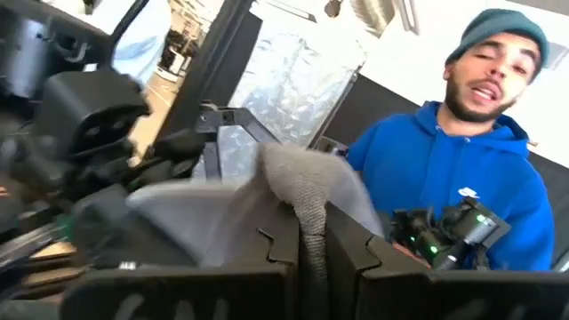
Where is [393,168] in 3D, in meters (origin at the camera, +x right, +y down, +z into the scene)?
(0.261, 0.013, 0.703)

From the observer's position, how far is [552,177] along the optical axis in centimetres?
159.8

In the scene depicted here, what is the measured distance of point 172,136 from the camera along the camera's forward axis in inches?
10.29

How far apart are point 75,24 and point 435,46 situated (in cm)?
402.6

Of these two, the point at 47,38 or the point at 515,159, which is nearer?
the point at 47,38

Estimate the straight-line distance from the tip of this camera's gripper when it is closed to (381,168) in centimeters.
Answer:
65.1

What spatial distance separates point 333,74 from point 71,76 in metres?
2.413

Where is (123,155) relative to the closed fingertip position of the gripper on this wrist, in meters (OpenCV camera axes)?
(-0.131, -0.025, 0.103)

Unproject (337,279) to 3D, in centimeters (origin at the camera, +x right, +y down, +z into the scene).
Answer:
(1.3, 3.0, 7.3)

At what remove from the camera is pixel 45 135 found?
0.180 meters

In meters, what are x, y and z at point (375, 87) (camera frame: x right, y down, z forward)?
(0.721, -0.613, 2.330)

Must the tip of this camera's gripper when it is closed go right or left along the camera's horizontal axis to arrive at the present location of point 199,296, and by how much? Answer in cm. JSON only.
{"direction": "left", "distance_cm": 2.1}

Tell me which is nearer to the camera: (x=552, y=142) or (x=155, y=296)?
(x=155, y=296)

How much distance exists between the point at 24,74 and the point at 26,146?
0.053 metres

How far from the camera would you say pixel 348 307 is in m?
0.066

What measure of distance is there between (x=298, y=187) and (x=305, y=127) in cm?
240.3

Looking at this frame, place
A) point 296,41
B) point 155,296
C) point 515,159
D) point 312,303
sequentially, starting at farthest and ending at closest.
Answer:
point 296,41
point 515,159
point 312,303
point 155,296

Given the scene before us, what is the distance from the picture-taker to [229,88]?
258.1 centimetres

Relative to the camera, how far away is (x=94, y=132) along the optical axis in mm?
183

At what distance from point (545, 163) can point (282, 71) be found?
1.945 metres

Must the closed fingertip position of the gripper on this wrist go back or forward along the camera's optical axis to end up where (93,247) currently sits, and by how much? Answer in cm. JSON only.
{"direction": "forward", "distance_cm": 7.0}

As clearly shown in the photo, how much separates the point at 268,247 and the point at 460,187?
716 millimetres

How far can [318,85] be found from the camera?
2451 mm

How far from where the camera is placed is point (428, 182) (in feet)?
2.204

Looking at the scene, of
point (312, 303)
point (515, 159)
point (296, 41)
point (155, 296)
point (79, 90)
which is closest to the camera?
point (155, 296)

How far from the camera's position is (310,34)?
99.16 inches
